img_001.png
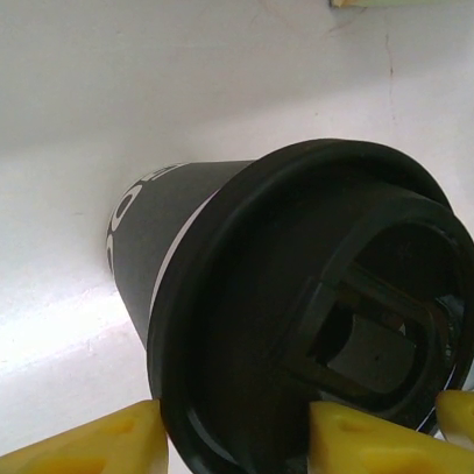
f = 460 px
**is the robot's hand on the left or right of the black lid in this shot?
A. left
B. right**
A

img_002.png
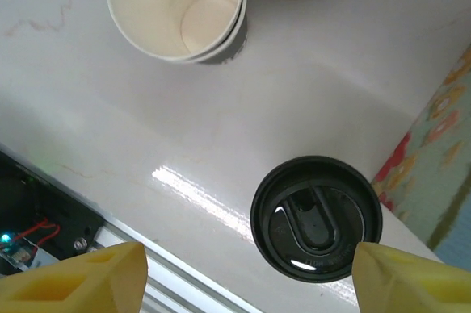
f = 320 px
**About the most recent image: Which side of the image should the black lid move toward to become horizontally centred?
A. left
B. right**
A

